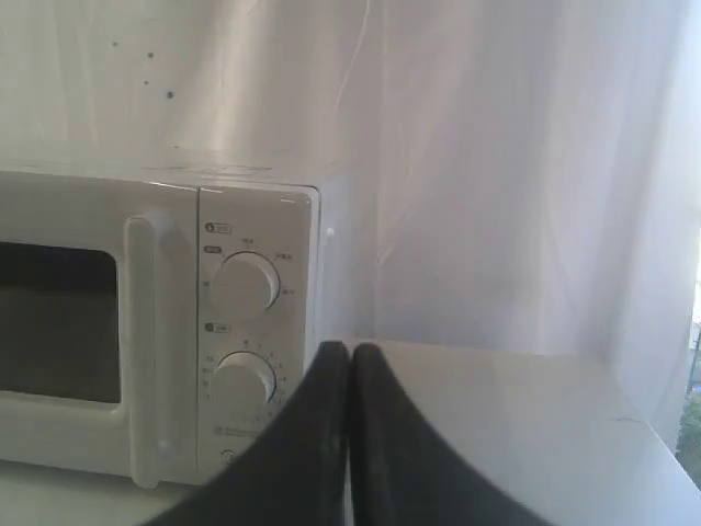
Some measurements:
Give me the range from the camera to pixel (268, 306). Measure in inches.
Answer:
Roughly 14.3 in.
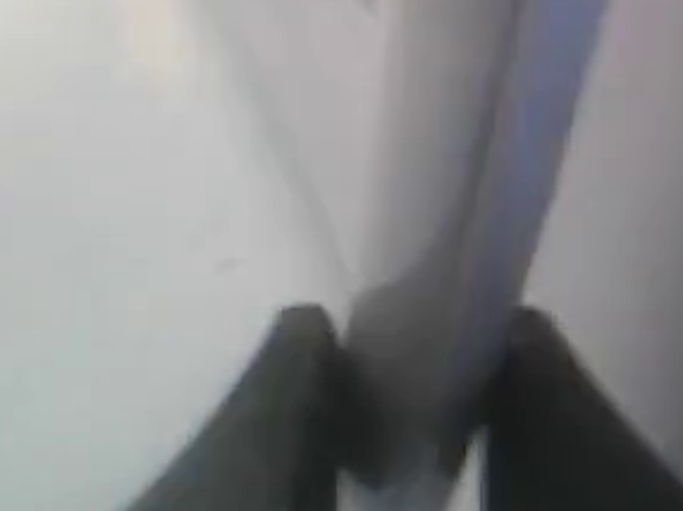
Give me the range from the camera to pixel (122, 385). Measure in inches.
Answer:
Roughly 10.9 in.
